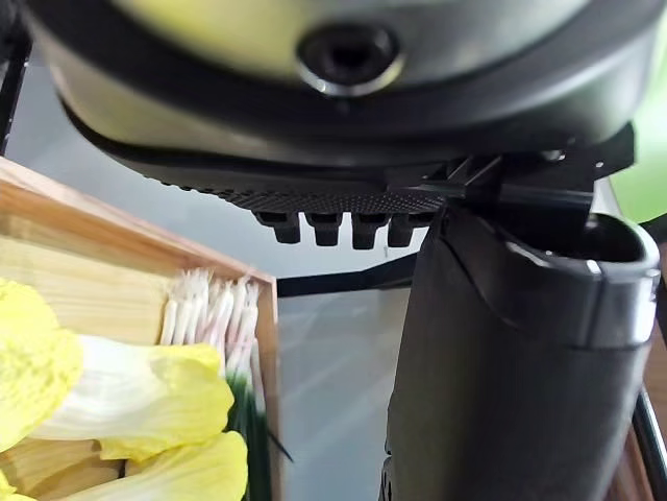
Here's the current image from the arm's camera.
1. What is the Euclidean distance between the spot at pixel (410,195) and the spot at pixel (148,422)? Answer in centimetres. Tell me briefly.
Around 27.4 cm.
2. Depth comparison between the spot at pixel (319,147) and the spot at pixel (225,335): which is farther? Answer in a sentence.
The spot at pixel (225,335) is farther.
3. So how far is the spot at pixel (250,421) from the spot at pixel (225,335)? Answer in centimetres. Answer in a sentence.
My estimate is 12.6 cm.
